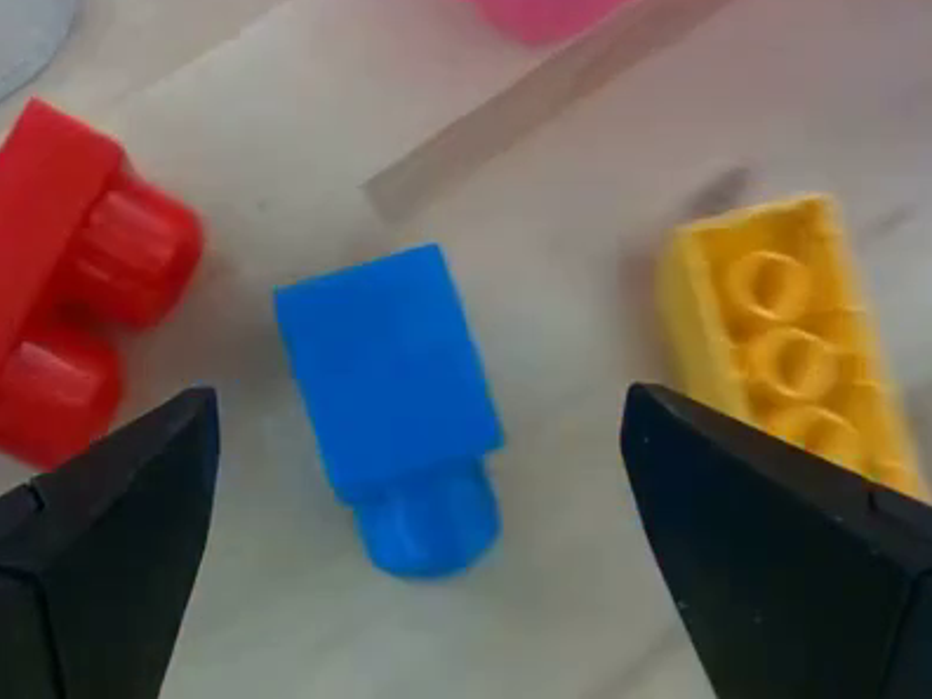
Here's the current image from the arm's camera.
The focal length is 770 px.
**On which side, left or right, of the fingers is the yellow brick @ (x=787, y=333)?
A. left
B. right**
B. right

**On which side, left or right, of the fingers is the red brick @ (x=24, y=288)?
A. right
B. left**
B. left

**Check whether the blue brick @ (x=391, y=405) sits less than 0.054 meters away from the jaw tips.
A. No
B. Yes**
B. Yes

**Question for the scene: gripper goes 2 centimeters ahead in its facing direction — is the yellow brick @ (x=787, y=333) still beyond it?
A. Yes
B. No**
A. Yes

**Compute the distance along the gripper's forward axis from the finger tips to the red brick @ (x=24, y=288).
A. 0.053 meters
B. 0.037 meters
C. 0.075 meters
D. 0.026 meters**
D. 0.026 meters

